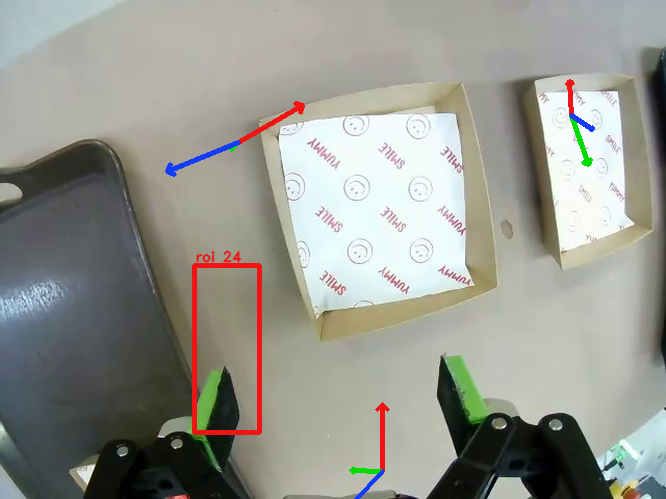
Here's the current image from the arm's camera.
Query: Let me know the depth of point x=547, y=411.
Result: 32.0 cm, roughly.
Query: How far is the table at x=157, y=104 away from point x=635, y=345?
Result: 51.9 cm or so.
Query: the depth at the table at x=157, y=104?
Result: It's roughly 22.2 cm from the lens.
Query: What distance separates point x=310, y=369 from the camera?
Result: About 27.4 cm from the camera.
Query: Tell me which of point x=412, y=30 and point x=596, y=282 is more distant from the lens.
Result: That's point x=596, y=282.
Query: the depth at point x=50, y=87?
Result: Somewhere near 20.6 cm.
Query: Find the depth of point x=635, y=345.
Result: Around 32.3 cm.
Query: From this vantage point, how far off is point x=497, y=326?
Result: It's 28.7 cm away.
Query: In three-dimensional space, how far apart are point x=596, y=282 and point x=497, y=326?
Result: Just about 11.7 cm.
